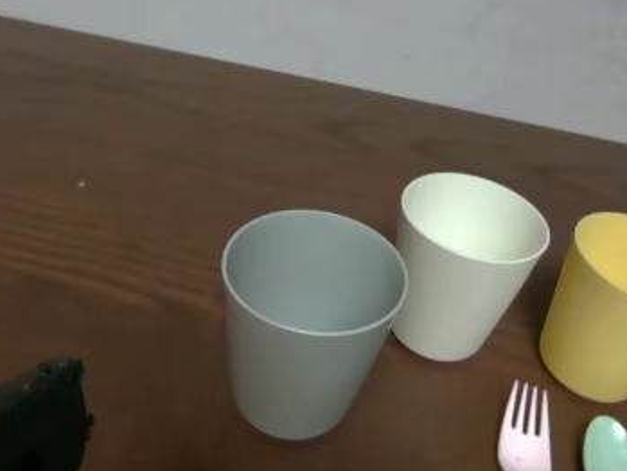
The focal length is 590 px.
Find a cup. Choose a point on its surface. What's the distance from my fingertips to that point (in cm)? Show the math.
Where the fingertips would meet: pixel (350, 390), depth ≈ 9.5 cm
Cup: pixel (309, 266), depth ≈ 28.6 cm
Ahead = object depth - fingertip depth = 28.6 - 9.5 = 19.1 cm
Right of the fingertips ≈ -2.2 cm
Down from the fingertips ≈ 0.7 cm
Straight-line distance = sqrt(ahead^2 + right^2 + down^2) = sqrt(19.1^2 + (-2.2)^2 + 0.7^2) = 19.2 cm
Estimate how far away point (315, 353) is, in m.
0.22
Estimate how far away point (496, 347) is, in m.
0.34
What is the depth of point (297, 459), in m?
0.26
